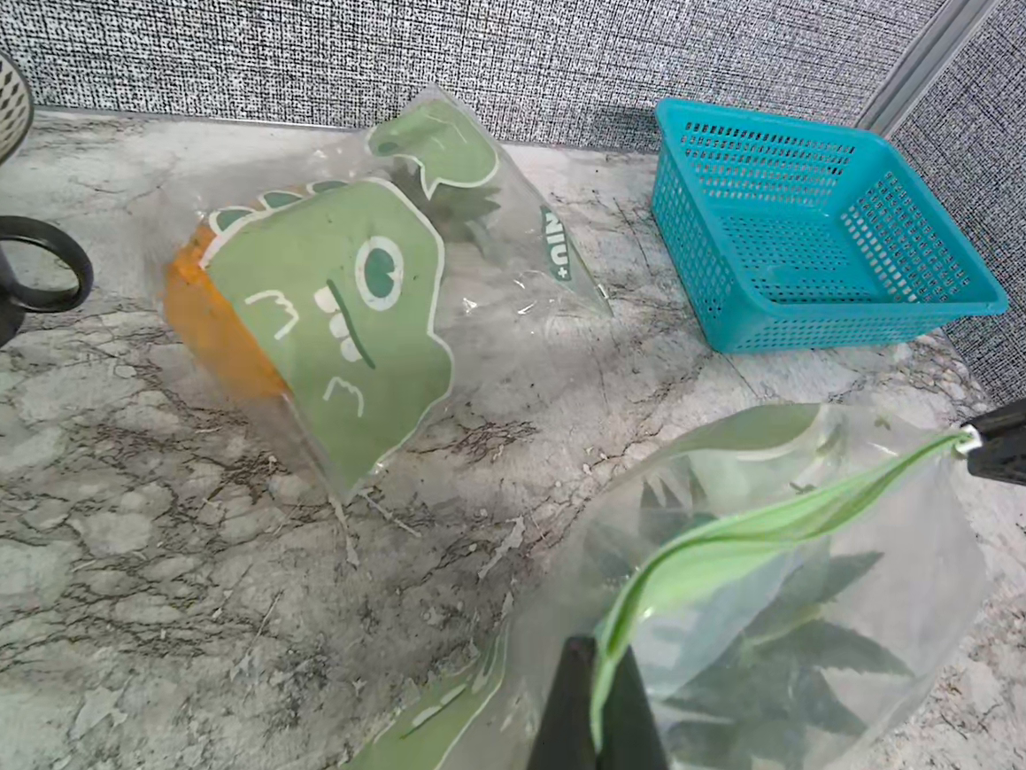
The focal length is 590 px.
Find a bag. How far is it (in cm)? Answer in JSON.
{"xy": [374, 260], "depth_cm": 37.7}
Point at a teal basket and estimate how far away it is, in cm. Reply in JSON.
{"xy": [817, 248], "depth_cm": 72.1}
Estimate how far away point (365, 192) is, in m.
0.383
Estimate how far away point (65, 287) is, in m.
0.380
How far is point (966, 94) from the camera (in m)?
0.757
